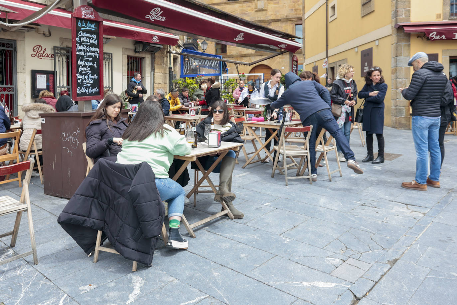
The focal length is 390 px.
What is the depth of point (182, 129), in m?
4.348
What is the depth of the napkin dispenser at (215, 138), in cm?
407.0
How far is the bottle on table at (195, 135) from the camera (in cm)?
408.6
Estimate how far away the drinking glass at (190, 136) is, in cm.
411.3
